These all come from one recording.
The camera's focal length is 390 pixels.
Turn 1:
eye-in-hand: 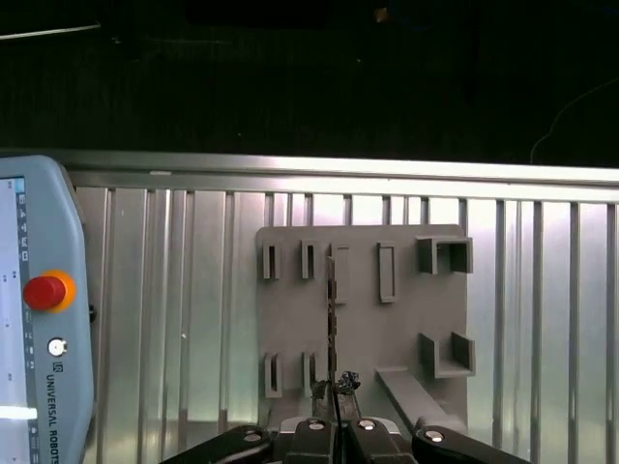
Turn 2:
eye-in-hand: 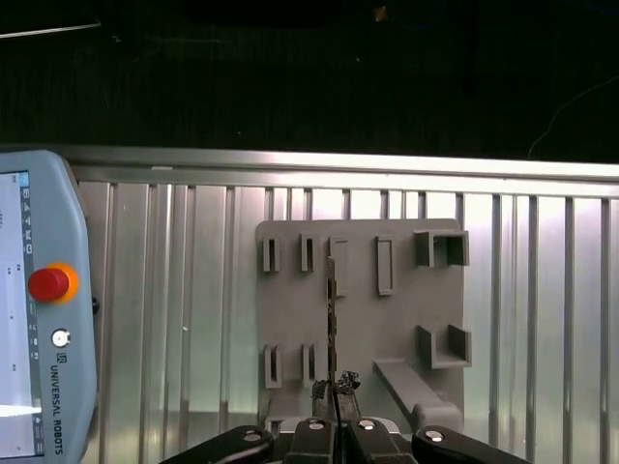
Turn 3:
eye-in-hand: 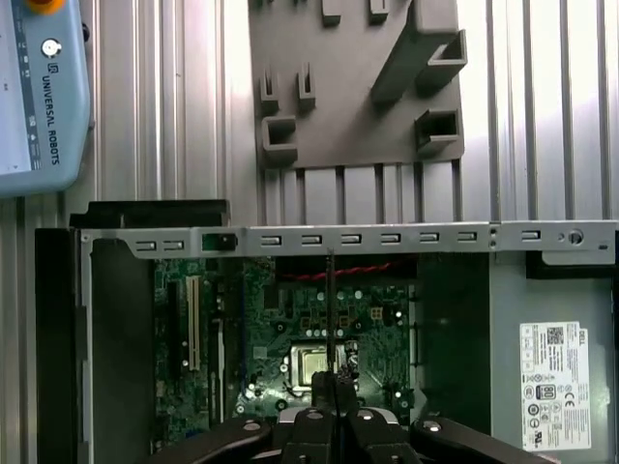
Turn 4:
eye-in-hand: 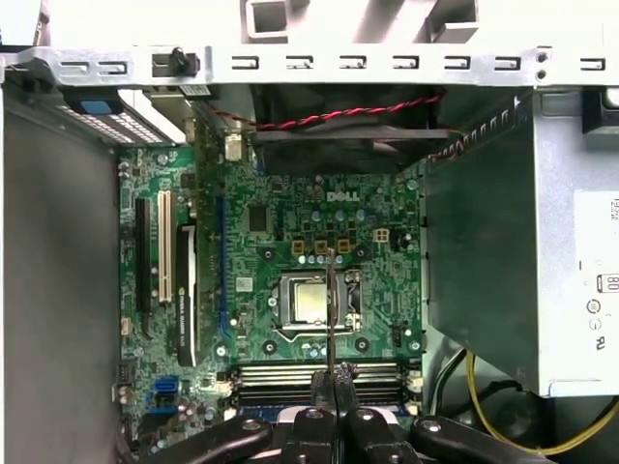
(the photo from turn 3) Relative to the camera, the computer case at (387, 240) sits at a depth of 21.3 centimetres.
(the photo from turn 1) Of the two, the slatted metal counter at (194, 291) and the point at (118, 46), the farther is the point at (118, 46).
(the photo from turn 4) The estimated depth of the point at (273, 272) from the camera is 31.2 centimetres.
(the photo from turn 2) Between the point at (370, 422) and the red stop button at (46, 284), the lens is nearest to the point at (370, 422).
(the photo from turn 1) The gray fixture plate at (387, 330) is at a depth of 38.0 centimetres.
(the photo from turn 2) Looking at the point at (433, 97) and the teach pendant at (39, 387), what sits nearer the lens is the teach pendant at (39, 387).
